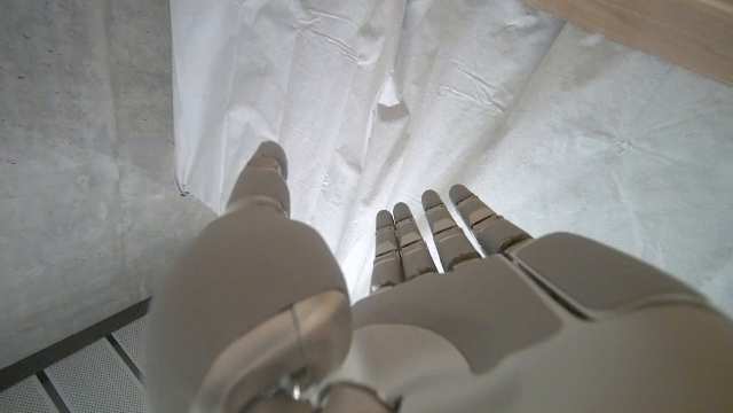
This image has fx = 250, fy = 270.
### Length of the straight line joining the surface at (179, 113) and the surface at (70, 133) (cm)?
30.2 cm

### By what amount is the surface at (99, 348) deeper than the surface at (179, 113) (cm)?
22.5 cm

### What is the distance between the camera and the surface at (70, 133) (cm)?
78.5 cm

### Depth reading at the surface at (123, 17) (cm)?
73.5 cm

